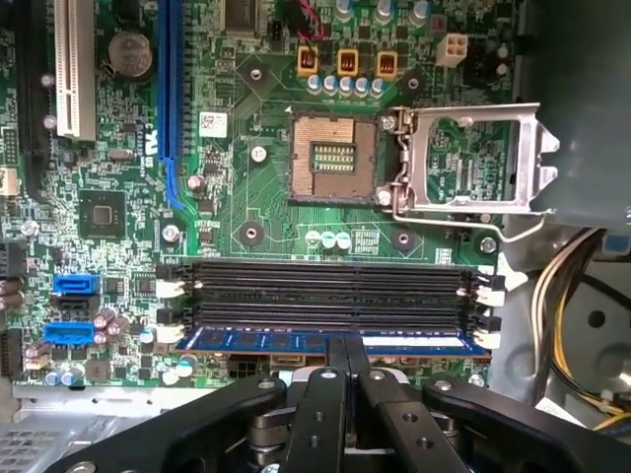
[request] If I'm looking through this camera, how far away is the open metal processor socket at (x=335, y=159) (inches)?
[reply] 7.4
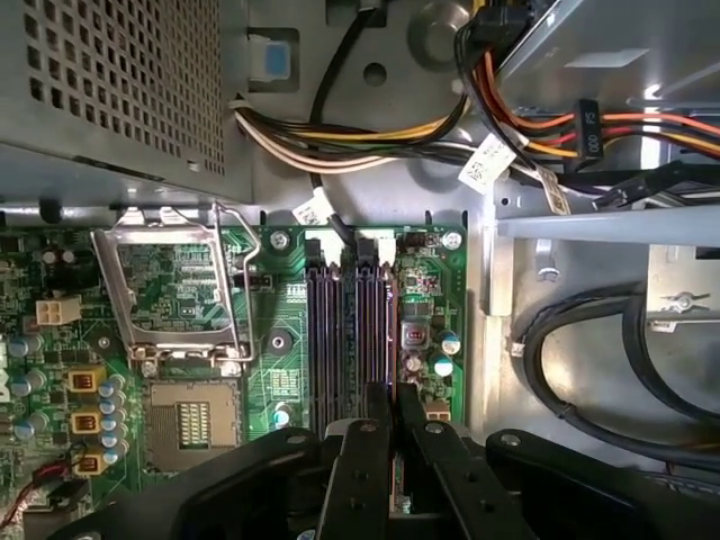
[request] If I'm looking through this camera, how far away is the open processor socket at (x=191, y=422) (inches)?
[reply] 7.6
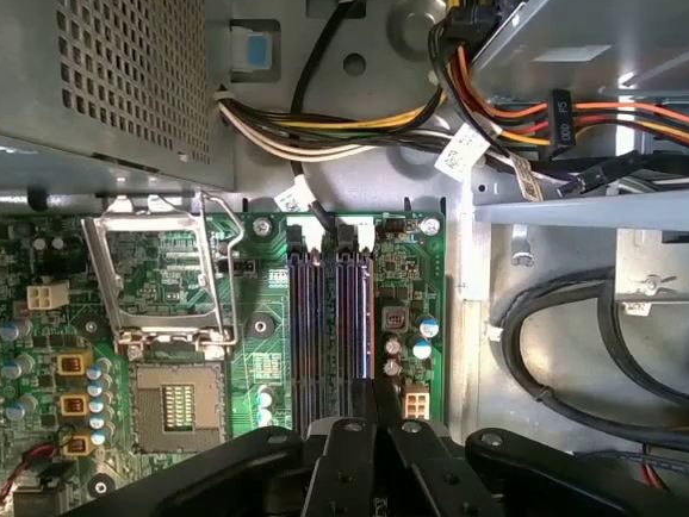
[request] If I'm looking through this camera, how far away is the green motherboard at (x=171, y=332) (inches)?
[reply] 7.8
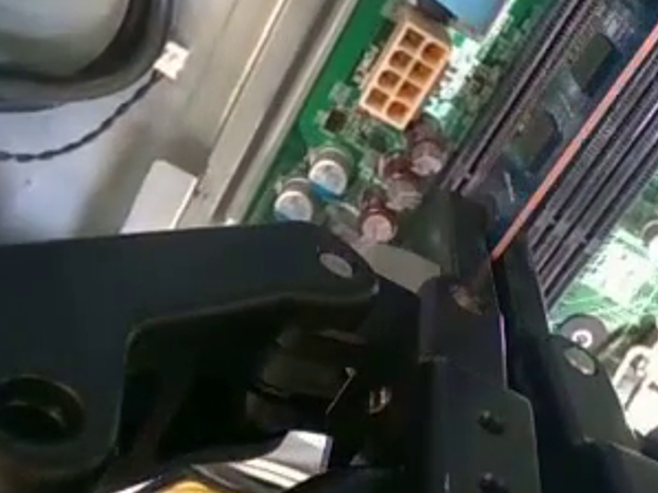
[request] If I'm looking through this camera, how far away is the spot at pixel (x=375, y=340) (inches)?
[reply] 4.5
